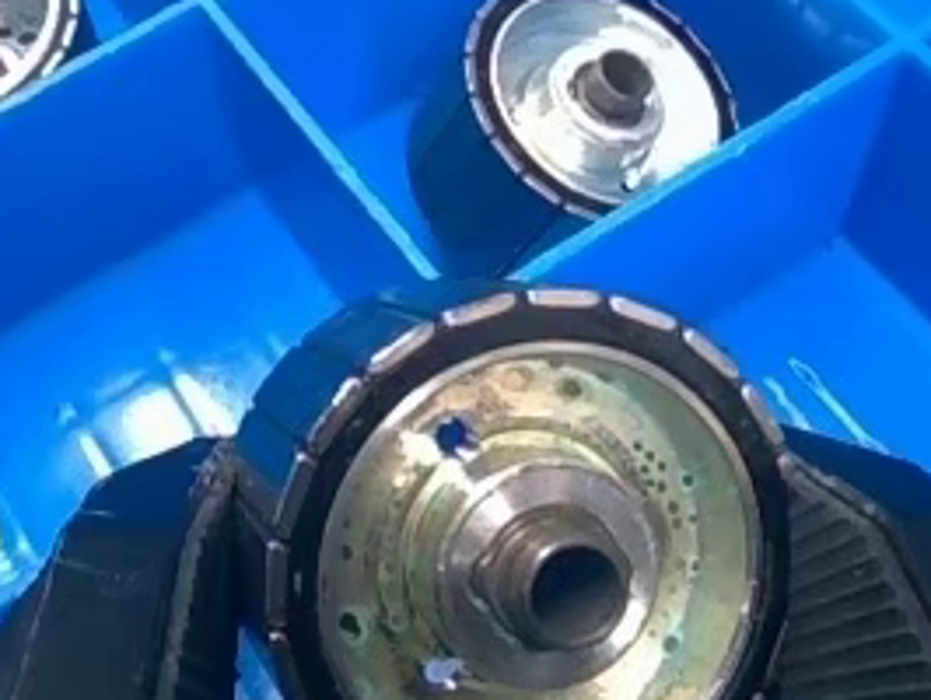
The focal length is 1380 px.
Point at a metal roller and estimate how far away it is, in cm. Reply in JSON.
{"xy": [512, 509], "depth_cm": 8.5}
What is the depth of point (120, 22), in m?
0.193
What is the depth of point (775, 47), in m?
0.167
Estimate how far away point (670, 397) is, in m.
0.088
